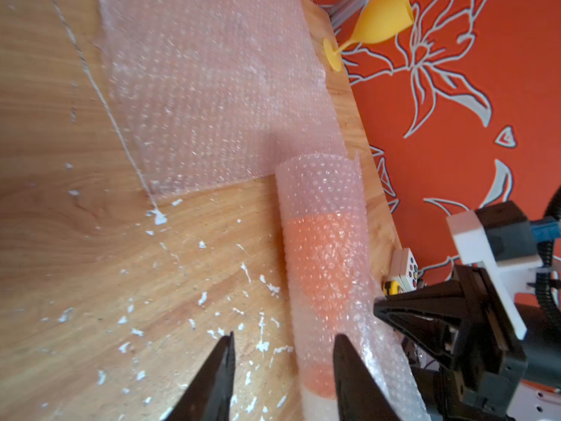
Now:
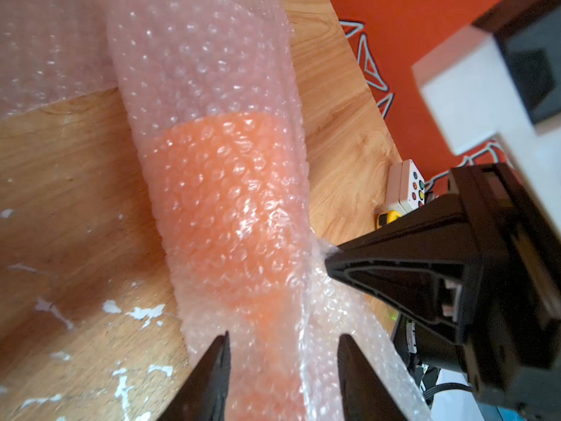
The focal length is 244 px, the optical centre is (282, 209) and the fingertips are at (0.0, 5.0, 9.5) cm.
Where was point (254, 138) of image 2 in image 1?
[340, 222]
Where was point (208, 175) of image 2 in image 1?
[318, 237]
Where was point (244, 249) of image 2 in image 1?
[330, 273]
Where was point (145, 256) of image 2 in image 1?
[276, 259]
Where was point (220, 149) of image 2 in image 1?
[324, 226]
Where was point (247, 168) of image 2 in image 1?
[336, 236]
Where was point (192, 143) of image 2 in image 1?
[313, 222]
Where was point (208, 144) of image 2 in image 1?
[319, 223]
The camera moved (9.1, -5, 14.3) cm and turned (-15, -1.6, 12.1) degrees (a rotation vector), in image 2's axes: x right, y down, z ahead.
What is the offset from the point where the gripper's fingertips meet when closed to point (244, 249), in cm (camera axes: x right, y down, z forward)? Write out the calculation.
Same point in image 1: (330, 273)
Lens distortion: small
Without the rotation = (330, 273) rotated by (15, 1.6, -12.1) degrees = (341, 197)
Shift in x = 341 - 244 = 97 px
Pixels from centre = 341 - 282 = 59 px
Depth = (focal length * move right - pixels from centre * move ahead) / shift = (244 * 9.1 - 59 * 14.3) / 97 = (2220.4 - 843.7) / 97 = 1376.7 / 97 = 14.2 cm
Right of the camera = (x - centre x) * depth / focal length = (244 - 282) * 14.2 / 244 = -2.2 cm
Down from the camera = (y - centre y) * depth / focal length = (249 - 209) * 14.2 / 244 = 2.3 cm
Offset = (right, down, depth) - fingertips = (-2.2, 2.3, 14.2) - (0.0, 5.0, 9.5) = (-2.2, -2.7, 4.7) cm
Would closing now pinch that exact spot? no
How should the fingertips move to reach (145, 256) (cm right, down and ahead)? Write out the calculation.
Same point in image 1: (276, 259)
Lens distortion: small
Without the rotation = (276, 259) rotated by (15, 1.6, -12.1) degrees = (287, 194)
Shift in x = 287 - 145 = 142 px
Pixels from centre = 287 - 282 = 5 px
Depth = (focal length * move right - pixels from centre * move ahead) / shift = (244 * 9.1 - 5 * 14.3) / 142 = (2220.4 - 71.5) / 142 = 2148.9 / 142 = 15.1 cm
Right of the camera: about -8.5 cm
Down from the camera: about 2.7 cm
Offset = (right, down, depth) - fingertips = (-8.5, 2.7, 15.1) - (0.0, 5.0, 9.5) = (-8.5, -2.3, 5.6) cm
Would closing now pinch that exact spot? no
